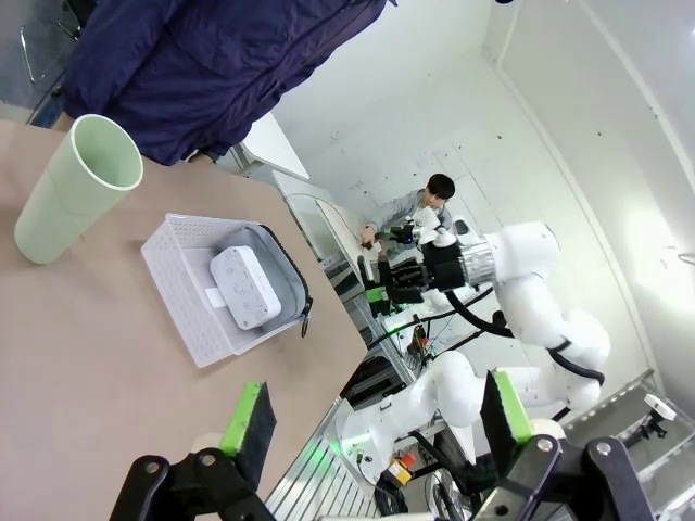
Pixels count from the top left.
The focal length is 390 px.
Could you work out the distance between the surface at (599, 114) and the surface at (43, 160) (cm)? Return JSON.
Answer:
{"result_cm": 259.8}
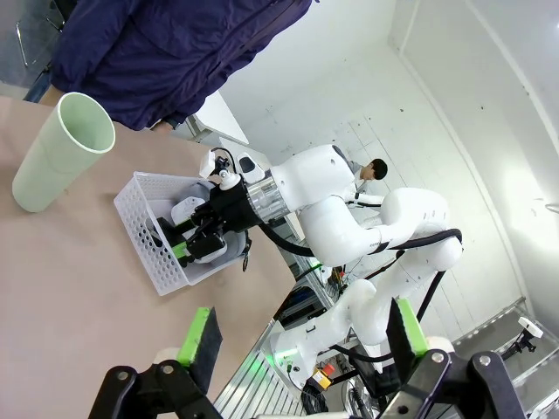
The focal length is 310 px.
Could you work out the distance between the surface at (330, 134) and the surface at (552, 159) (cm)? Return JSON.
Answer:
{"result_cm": 201.9}
